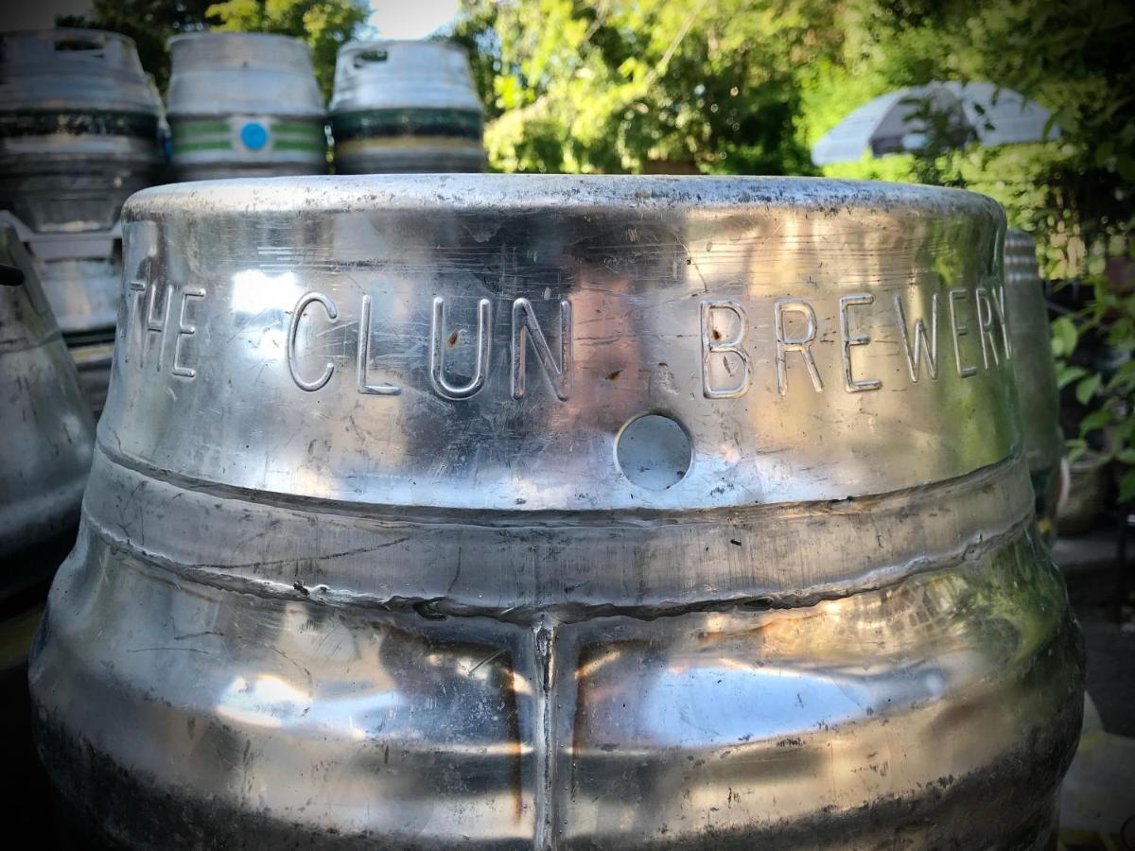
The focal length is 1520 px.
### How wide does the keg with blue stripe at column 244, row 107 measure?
0.40 meters

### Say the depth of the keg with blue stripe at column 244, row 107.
3.79 meters

